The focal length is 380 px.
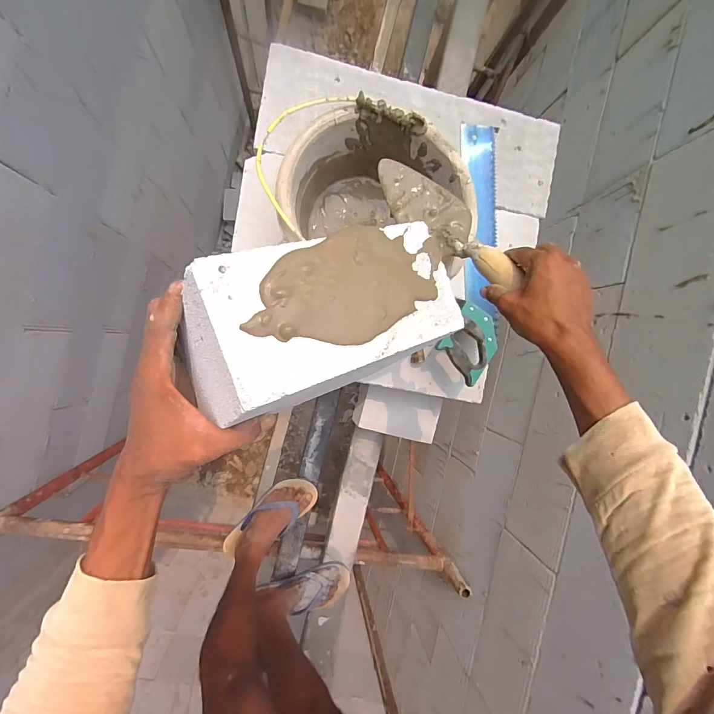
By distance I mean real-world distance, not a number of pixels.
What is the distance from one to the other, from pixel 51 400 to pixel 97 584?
47.72 inches

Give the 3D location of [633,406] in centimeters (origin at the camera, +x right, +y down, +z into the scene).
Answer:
(22.9, 4.1, 31.4)

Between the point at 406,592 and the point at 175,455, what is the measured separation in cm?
156.0

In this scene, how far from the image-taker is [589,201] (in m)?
0.966

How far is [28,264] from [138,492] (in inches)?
40.42

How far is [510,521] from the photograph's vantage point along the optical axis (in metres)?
0.966

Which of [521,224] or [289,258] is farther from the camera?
[521,224]

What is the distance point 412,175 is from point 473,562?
1034 millimetres

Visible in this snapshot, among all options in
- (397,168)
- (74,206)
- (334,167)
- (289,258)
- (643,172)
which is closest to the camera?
(289,258)

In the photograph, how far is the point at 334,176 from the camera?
66.6 centimetres

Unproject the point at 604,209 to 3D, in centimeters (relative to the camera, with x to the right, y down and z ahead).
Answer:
(59.1, -35.1, 90.5)

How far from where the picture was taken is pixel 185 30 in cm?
157.2

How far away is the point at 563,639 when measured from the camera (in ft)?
2.386

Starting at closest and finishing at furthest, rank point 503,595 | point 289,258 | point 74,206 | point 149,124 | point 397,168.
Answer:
point 289,258
point 397,168
point 503,595
point 74,206
point 149,124

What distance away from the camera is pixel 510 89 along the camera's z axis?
64.74 inches

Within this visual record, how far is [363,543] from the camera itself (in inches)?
49.80

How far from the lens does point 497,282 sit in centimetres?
44.1

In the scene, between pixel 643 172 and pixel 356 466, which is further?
pixel 356 466

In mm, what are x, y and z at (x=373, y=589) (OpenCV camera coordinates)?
(85, 1236, 2022)

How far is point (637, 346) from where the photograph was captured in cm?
72.4

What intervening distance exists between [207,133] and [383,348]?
2350mm

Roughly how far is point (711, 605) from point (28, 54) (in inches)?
54.57
